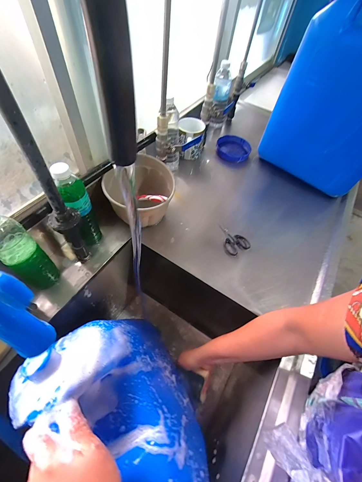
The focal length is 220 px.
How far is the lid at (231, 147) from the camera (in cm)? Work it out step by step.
Edge pixels: (215, 149), (251, 149)
Real size ≈ 12.5 cm
Apparent size = 251 - 215 = 36 px
Depth = focal length × real size / apparent size = 220 × 12.5 / 36 = 76.4 cm
